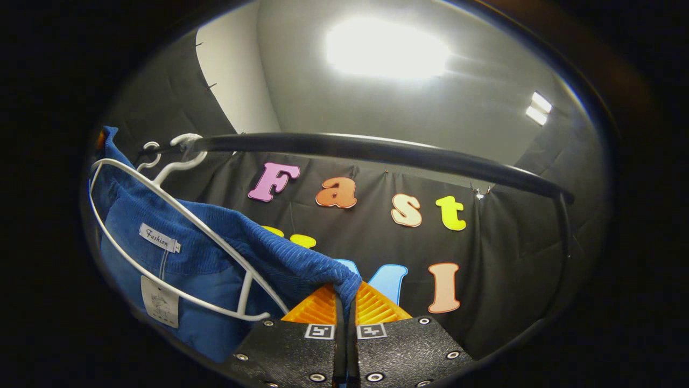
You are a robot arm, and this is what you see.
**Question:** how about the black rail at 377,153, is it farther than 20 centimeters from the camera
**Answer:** No.

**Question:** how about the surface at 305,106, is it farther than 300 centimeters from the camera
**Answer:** No.

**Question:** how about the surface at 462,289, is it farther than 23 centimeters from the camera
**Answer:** Yes.

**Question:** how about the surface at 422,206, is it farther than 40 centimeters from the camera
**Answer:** Yes.

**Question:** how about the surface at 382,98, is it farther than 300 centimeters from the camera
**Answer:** No.

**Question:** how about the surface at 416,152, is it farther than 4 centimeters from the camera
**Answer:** Yes.

